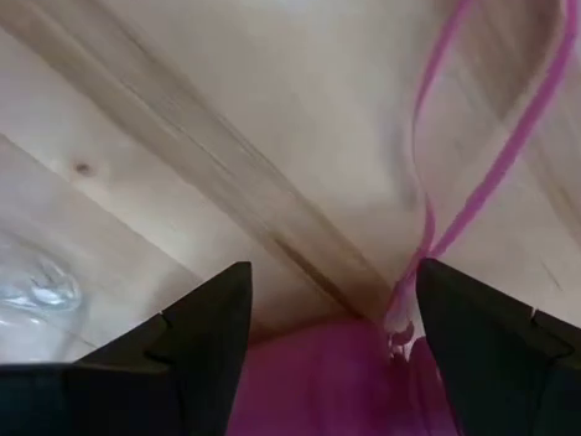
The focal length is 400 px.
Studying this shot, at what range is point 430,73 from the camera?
0.290ft

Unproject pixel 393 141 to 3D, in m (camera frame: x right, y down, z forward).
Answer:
(0.026, -0.019, 0.102)

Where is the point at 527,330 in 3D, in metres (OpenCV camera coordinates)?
(0.040, 0.019, 0.067)

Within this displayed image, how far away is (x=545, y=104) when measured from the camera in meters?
0.089

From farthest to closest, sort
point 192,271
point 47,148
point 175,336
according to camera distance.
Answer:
point 192,271, point 47,148, point 175,336

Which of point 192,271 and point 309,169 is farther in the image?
point 192,271

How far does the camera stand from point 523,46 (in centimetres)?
8.2

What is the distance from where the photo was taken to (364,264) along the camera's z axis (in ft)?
0.448

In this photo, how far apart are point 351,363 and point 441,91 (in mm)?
83

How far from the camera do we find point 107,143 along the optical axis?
11.5 centimetres

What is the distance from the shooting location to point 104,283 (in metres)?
0.167

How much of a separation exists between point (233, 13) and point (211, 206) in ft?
0.194

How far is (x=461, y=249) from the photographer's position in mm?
125

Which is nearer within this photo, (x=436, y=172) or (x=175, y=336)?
(x=175, y=336)

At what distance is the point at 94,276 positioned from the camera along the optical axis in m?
0.164

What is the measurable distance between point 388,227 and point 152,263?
88mm

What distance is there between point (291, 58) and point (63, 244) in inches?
4.46
